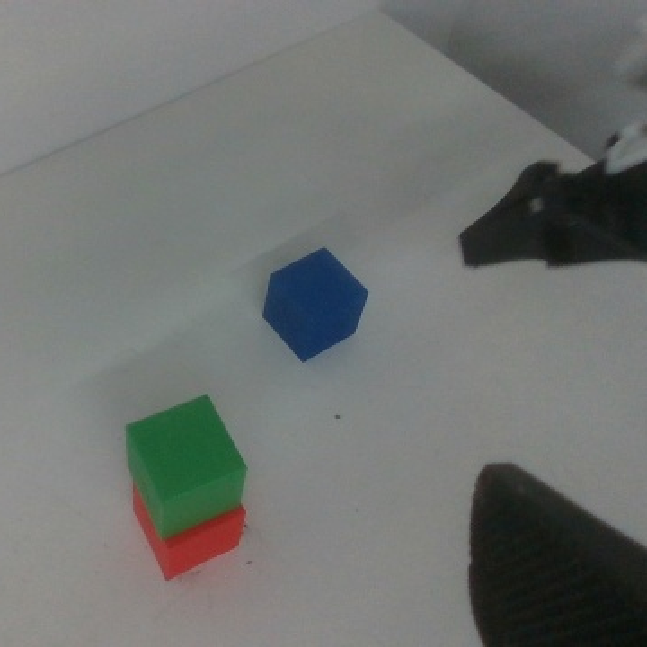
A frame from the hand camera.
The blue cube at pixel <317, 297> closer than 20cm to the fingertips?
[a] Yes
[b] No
b
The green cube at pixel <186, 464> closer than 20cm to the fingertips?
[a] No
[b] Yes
a
